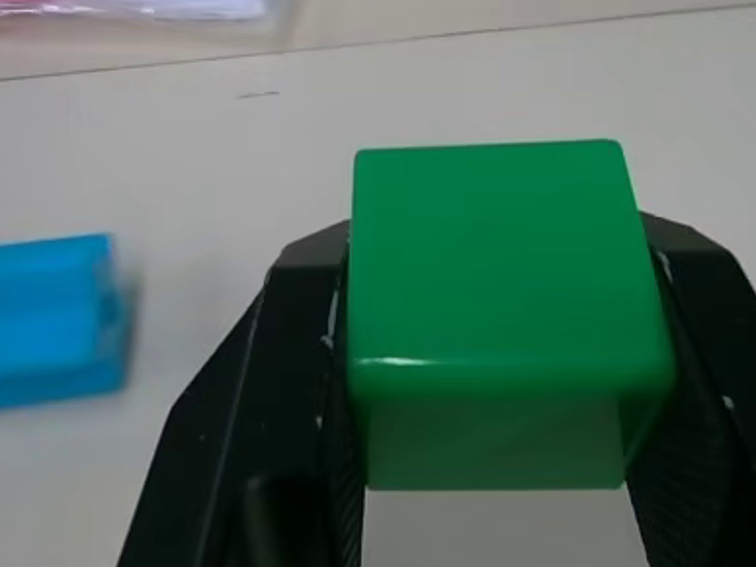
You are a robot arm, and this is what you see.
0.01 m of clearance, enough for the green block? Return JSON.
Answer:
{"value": false}
